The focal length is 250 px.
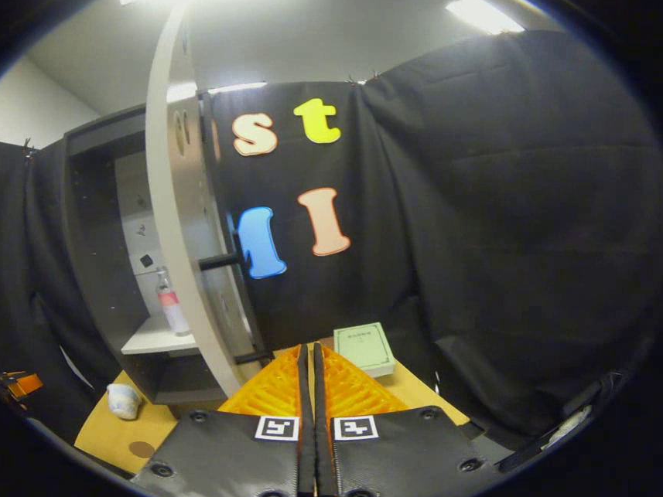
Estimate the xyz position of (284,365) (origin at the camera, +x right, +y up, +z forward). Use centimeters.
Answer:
(-2.2, -6.4, 10.7)

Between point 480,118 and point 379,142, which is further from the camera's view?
point 379,142

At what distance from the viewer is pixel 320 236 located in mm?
1028

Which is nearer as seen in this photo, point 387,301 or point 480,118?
point 480,118

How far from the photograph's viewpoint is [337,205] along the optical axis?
3.436 feet

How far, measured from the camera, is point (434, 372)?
963mm

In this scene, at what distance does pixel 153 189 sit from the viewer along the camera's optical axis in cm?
8.8

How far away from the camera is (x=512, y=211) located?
666 millimetres

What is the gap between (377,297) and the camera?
3.603 ft

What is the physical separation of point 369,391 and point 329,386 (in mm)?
17

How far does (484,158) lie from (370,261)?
682 millimetres

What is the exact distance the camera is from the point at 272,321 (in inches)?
38.13

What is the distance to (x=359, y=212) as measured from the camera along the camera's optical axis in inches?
42.67

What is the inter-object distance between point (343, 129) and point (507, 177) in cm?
76.8

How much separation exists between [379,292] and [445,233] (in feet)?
1.367

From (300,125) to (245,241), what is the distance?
2.101ft

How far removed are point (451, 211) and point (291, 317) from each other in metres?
0.805

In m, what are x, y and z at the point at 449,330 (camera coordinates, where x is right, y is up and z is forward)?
(0.502, -0.389, 0.912)

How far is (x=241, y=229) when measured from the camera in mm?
896

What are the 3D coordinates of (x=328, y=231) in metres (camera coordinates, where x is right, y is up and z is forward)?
(-0.012, 0.081, 1.038)

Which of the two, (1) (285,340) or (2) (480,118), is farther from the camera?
(1) (285,340)
